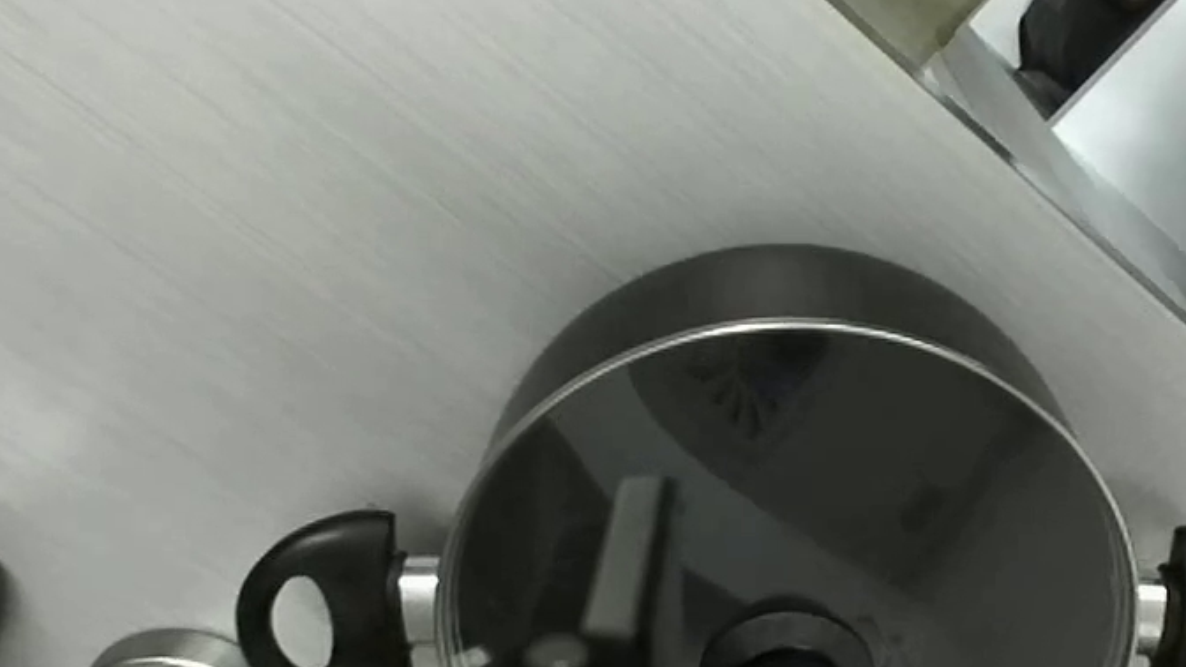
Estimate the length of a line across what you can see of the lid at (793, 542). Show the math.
Physical size: about 23.3 cm
Edges: (491, 460), (1128, 633)
Size in pixels = sqrt((1128 - 491)^2 + (633 - 460)^2) = 660 px
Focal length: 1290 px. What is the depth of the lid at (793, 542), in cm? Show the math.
Depth = focal length * physical size / size in pixels = 1290 * 23.3 / 660 = 45.5 cm
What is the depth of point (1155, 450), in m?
0.555
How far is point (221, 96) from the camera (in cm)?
48.3
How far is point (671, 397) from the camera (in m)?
0.431
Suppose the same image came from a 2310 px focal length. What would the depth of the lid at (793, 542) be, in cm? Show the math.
Depth = focal length * physical size / size in pixels = 2310 * 23.3 / 660 = 81.5 cm
